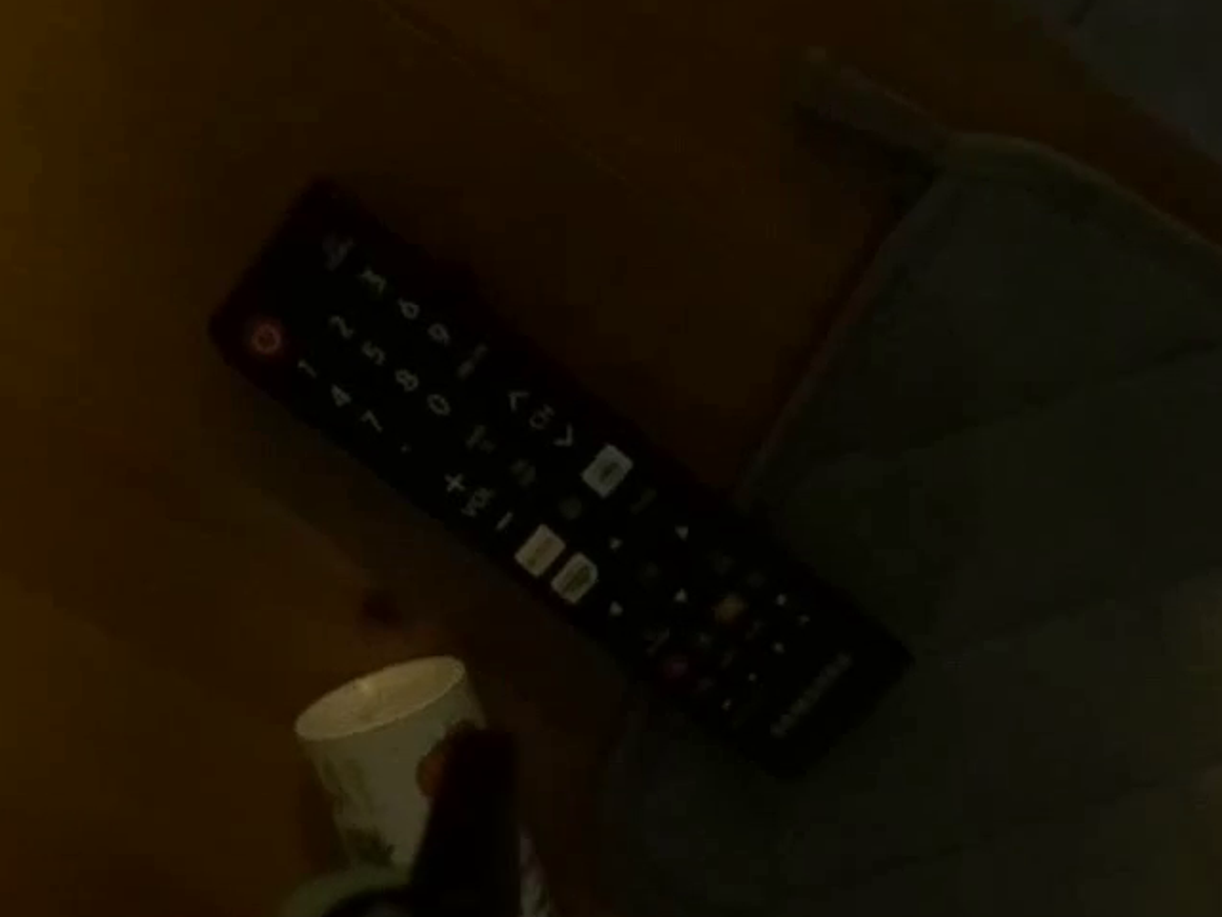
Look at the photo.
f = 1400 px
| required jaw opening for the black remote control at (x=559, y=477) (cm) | 4.2 |
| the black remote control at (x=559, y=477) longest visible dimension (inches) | 6.8 |
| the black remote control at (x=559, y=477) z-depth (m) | 0.302 |
